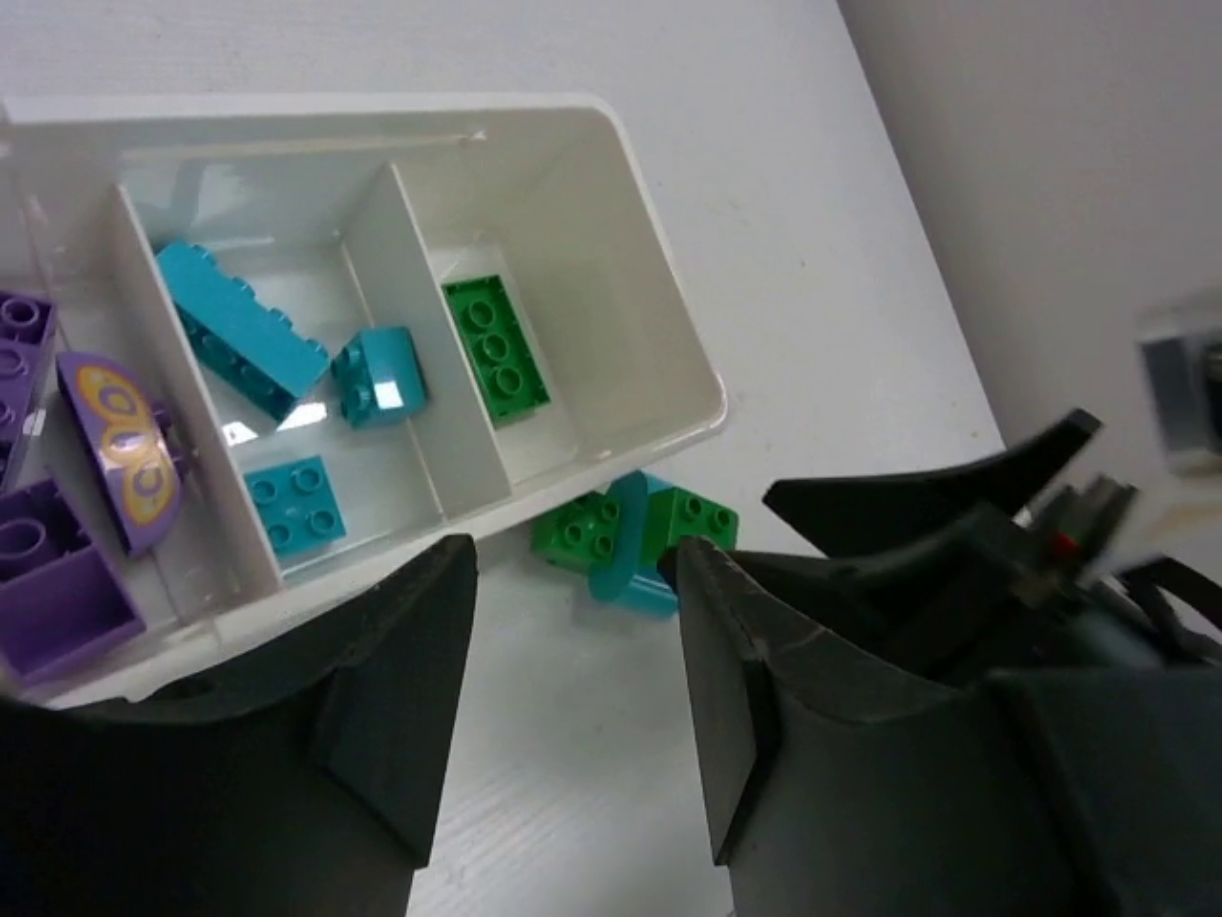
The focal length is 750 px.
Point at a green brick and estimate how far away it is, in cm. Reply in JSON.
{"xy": [499, 354], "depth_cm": 33.6}
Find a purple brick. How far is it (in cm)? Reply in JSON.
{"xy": [65, 610], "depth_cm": 20.0}
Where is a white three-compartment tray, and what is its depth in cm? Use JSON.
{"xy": [363, 201], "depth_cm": 28.0}
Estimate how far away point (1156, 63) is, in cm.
50.1
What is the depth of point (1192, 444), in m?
0.171
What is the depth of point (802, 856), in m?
0.066
